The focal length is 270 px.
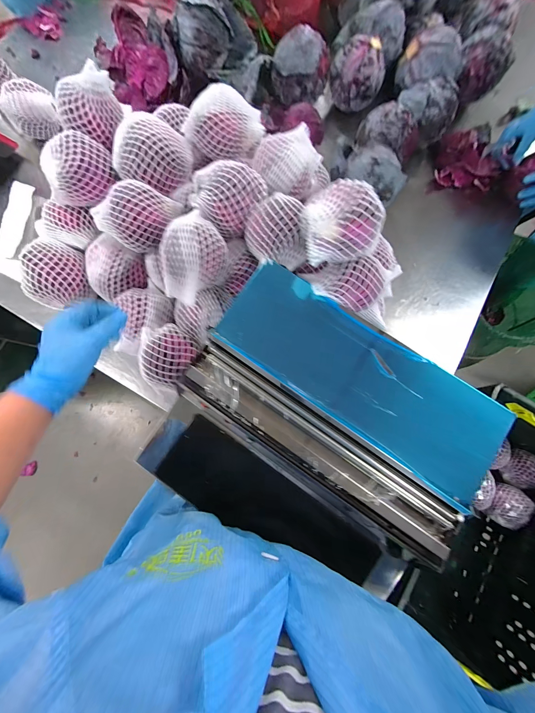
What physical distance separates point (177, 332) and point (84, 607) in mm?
404

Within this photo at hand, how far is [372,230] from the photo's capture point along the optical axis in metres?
0.417

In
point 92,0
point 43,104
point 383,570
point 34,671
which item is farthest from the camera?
point 92,0

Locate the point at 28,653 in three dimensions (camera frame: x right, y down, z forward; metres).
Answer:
(-0.140, 0.174, 0.157)

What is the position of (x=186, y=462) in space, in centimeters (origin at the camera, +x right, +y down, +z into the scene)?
(-14.9, 19.4, 49.2)

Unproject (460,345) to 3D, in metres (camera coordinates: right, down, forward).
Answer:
(0.468, -0.026, 0.650)

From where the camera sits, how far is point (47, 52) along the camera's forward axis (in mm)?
837

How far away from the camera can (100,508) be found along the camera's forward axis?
4.025ft

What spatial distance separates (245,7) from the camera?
817mm

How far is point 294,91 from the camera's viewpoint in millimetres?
709

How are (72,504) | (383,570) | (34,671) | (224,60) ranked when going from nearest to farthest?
(34,671) < (383,570) < (224,60) < (72,504)

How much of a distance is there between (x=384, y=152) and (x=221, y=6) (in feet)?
2.024

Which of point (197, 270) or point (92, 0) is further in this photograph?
point (92, 0)

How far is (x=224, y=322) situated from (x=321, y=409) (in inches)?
9.41

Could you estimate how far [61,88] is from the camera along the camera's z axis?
1.661 feet

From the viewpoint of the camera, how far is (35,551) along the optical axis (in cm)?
113.2

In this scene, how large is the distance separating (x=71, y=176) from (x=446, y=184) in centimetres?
92.4

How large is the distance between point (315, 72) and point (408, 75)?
0.261 metres

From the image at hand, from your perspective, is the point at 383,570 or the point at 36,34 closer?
the point at 383,570

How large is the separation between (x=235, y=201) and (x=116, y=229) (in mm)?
224

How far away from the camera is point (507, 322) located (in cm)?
103.3

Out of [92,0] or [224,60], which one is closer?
[224,60]

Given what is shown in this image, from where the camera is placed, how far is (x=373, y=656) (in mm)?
218
